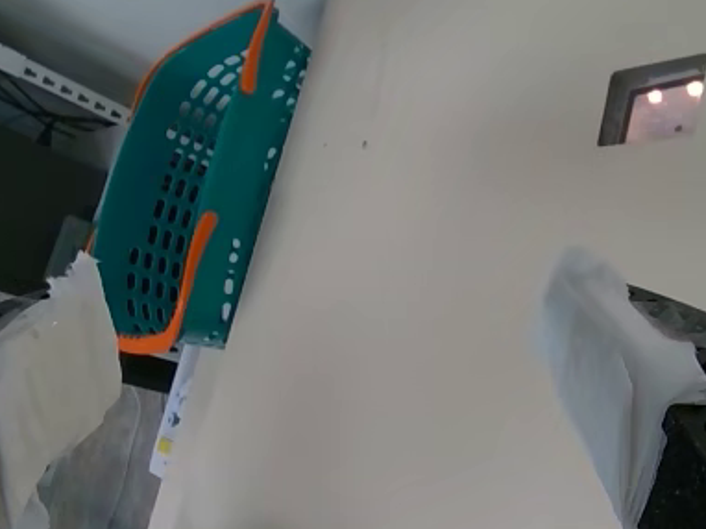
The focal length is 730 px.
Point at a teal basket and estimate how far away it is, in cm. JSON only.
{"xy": [193, 263], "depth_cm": 66.3}
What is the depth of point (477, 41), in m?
0.554
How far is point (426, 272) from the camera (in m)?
0.528
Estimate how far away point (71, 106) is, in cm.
122.8
